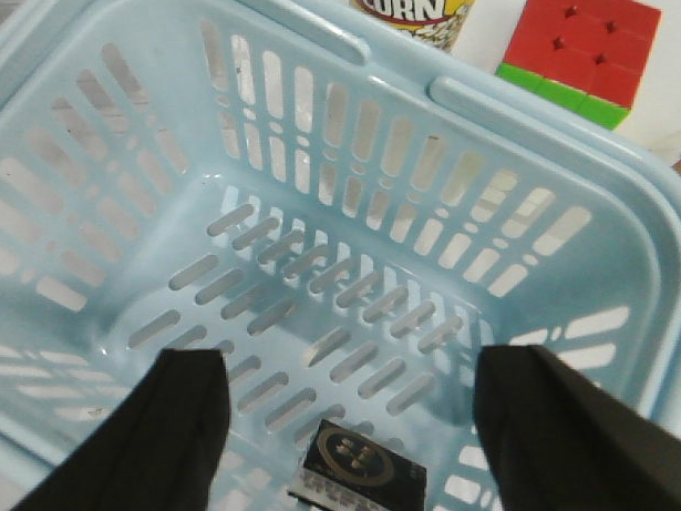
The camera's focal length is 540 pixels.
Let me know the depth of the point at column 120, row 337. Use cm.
36.4 centimetres
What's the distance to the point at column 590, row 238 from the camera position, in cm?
26.4 centimetres
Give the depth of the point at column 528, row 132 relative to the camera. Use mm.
234 millimetres
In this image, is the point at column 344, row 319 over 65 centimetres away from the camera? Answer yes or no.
no
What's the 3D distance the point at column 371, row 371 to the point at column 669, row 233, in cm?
20.5 centimetres
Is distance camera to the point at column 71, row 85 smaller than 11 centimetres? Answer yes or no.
no
